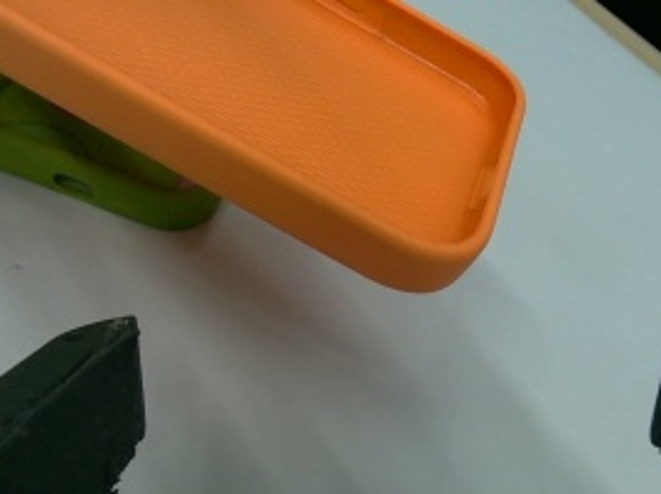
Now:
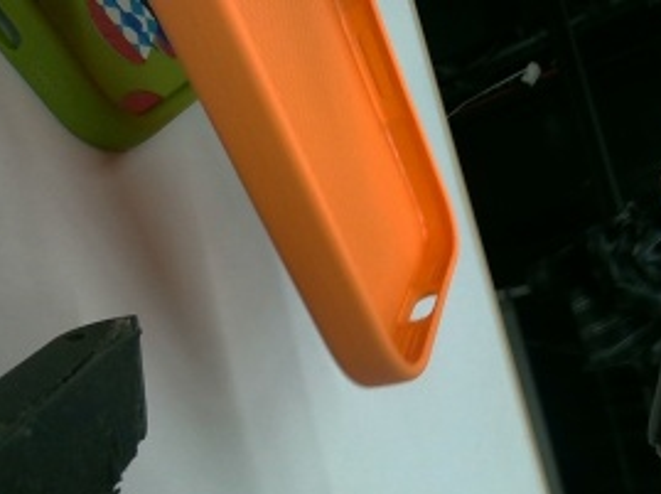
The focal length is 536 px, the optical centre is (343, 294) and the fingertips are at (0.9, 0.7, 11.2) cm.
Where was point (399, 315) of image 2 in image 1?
[471, 199]
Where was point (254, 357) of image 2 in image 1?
[410, 328]
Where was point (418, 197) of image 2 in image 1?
[457, 74]
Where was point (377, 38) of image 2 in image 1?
out of view
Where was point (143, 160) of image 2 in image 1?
[226, 219]
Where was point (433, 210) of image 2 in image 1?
[481, 75]
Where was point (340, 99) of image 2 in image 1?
[305, 51]
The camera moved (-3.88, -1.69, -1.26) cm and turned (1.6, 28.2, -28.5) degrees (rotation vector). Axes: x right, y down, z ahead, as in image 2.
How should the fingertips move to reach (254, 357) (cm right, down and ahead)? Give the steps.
In image 1: (410, 328)
Lens distortion: small
With the camera's turn undone = (410, 328) rotated by (-1.6, -28.2, 28.5) degrees = (117, 307)
Shift in x = 117 - 254 = -137 px
Pixels from centre = 117 - 343 = -226 px
Depth = (focal length · move right - pixels from centre · move ahead) / shift = (536 · (-3.88) - (-226) · (-1.26)) / (-137) = (-2079.68 - 284.76) / (-137) = -2364.44 / (-137) = 17.3 cm
Right of the camera = (x - centre x) · depth / focal length = (254 - 343) · 17.3 / 536 = -2.9 cm
Down from the camera = (y - centre y) · depth / focal length = (357 - 294) · 17.3 / 536 = 2.0 cm
From the fingertips = (right, down, depth) - fingertips = (-2.9, 2.0, 17.3) - (0.9, 0.7, 11.2) = (-3.8, 1.3, 6.1) cm
Would the fingertips close on that exact spot? no
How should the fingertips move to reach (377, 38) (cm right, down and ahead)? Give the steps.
In image 1: out of view, so can't triangulate
Depth ≈ 13.2 cm
Right of the camera = (x - centre x) · depth / focal length = (377 - 343) · 13.2 / 536 = 0.8 cm
Down from the camera = (y - centre y) · depth / focal length = (38 - 294) · 13.2 / 536 = -6.3 cm
From the fingertips = (right, down, depth) - fingertips = (0.8, -6.3, 13.2) - (0.9, 0.7, 11.2) = (-0.1, -7.0, 2.0) cm
Would the fingertips close on that exact spot? no
